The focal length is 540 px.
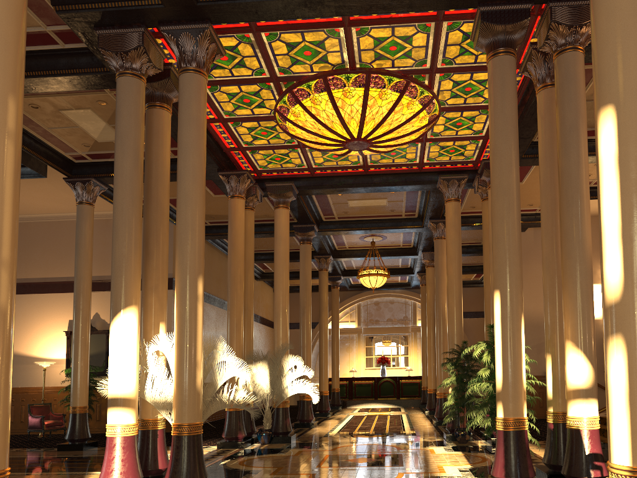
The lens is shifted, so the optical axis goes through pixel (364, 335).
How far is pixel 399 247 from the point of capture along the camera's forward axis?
20.1m

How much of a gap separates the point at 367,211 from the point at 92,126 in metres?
7.70

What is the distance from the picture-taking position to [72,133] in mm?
10376

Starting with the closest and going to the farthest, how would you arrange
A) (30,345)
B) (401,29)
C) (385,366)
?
(401,29) < (30,345) < (385,366)

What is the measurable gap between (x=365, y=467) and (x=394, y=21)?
6.43 meters

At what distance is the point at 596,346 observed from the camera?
1681 cm

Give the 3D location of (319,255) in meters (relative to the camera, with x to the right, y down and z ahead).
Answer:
(-1.57, -2.92, 19.80)

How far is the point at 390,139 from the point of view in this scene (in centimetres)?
969

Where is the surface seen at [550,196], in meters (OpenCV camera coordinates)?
(2.53, -1.88, 7.31)

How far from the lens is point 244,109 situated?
9542 millimetres

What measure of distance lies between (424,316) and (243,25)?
56.7ft

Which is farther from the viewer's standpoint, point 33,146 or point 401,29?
point 33,146

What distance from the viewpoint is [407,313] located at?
28.4 m

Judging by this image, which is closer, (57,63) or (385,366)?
(57,63)

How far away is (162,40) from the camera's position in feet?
24.8

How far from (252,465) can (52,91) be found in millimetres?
6663

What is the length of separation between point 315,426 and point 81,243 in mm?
7751

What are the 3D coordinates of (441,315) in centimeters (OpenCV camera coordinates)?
(230, -58, 1545)

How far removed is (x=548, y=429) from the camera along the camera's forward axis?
7198 mm

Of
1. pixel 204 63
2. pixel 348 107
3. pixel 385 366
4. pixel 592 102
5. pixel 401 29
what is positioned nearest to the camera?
pixel 204 63

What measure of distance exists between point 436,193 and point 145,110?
7439mm

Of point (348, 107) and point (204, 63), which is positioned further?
point (348, 107)

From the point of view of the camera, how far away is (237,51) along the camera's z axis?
786cm
